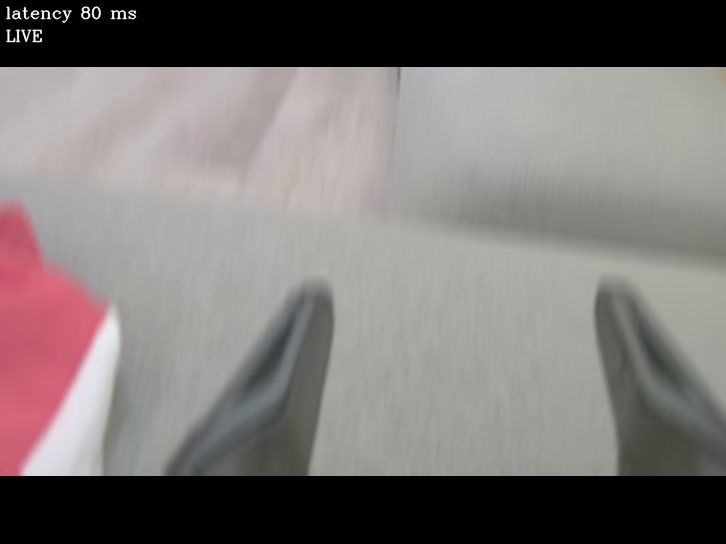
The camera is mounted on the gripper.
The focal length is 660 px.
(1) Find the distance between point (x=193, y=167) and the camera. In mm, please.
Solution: 1217 millimetres
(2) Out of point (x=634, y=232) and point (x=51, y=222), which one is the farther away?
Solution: point (x=634, y=232)
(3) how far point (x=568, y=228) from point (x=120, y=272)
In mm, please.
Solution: 393 millimetres
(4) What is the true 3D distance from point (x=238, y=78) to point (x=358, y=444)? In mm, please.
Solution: 1565 millimetres
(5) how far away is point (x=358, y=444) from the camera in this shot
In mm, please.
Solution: 218 millimetres
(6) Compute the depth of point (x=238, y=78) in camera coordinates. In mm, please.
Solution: 1660 millimetres
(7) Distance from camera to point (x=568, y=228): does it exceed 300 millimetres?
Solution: yes
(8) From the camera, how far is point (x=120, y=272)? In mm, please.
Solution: 291 millimetres
